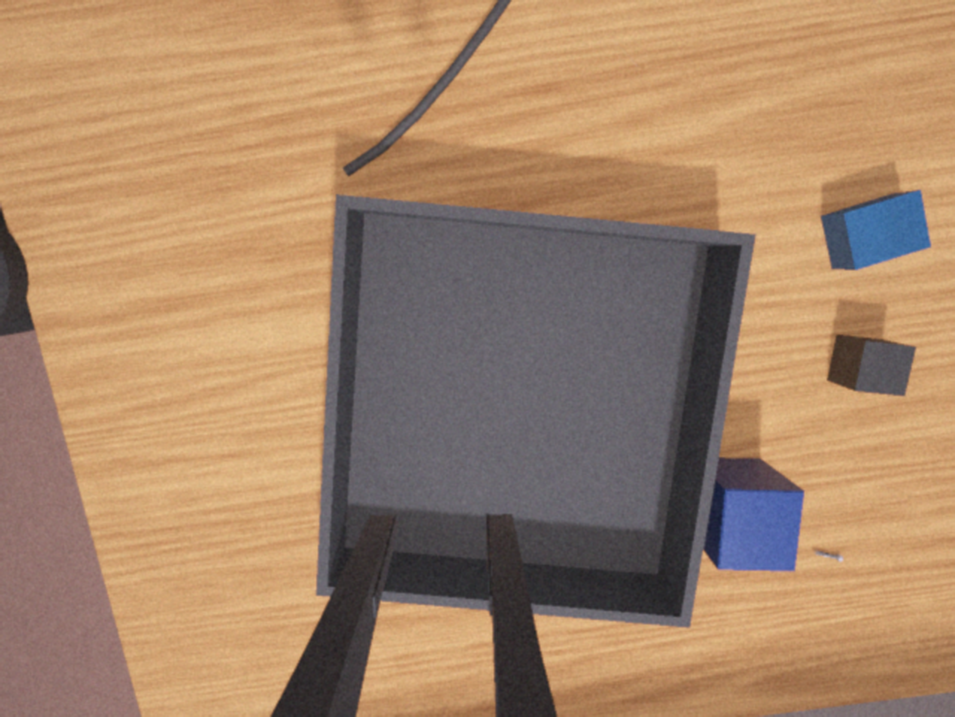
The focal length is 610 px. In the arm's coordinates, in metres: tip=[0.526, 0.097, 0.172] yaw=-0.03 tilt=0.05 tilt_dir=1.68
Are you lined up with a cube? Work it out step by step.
Cube: pixel (870, 365)
Spot straight below the gripper: (463, 362)
Offset right in the image ~ 0.253 m
Offset up in the image ~ 0.002 m
Image right, in the arm's axes = (cos(yaw), sin(yaw)) = (cos(-0.03), sin(-0.03)) = (1.000, -0.030)
Image up, in the arm's axes = (-sin(yaw), cos(yaw)) = (0.030, 1.000)
Move = offset right * image right + offset up * image up = 0.253 * (1.000, -0.030) + 0.002 * (0.030, 1.000) = (0.253, -0.006) m
Target = tip + move = (0.526, 0.097) + (0.253, -0.006) = (0.779, 0.091) m
Length of the move = sqrt(0.253**2 + (-0.006)**2) = 0.253 m
Lined up (within 0.02 m)? 0.253 >= 0.02, so no
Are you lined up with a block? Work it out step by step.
Block: pixel (752, 517)
Spot straight below the gripper: (463, 362)
Offset right in the image ~ 0.175 m
Offset up in the image ~ -0.085 m
Image right, in the arm's axes = (cos(yaw), sin(yaw)) = (cos(-0.03), sin(-0.03)) = (1.000, -0.030)
Image up, in the arm's axes = (-sin(yaw), cos(yaw)) = (0.030, 1.000)
Move = offset right * image right + offset up * image up = 0.175 * (1.000, -0.030) + (-0.085) * (0.030, 1.000) = (0.172, -0.090) m
Target = tip + move = (0.526, 0.097) + (0.172, -0.090) = (0.698, 0.007) m
Length of the move = sqrt(0.172**2 + (-0.090)**2) = 0.194 m
Lined up (within 0.02 m)? 0.194 >= 0.02, so no
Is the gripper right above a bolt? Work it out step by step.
Bolt: pixel (827, 554)
Spot straight below the gripper: (463, 362)
Offset right in the image ~ 0.255 m
Offset up in the image ~ -0.139 m
Image right, in the arm's axes = (cos(yaw), sin(yaw)) = (cos(-0.03), sin(-0.03)) = (1.000, -0.030)
Image up, in the arm's axes = (-sin(yaw), cos(yaw)) = (0.030, 1.000)
Move = offset right * image right + offset up * image up = 0.255 * (1.000, -0.030) + (-0.139) * (0.030, 1.000) = (0.251, -0.147) m
Target = tip + move = (0.526, 0.097) + (0.251, -0.147) = (0.777, -0.050) m
Length of the move = sqrt(0.251**2 + (-0.147)**2) = 0.291 m
Lined up (within 0.02 m)? 0.291 >= 0.02, so no
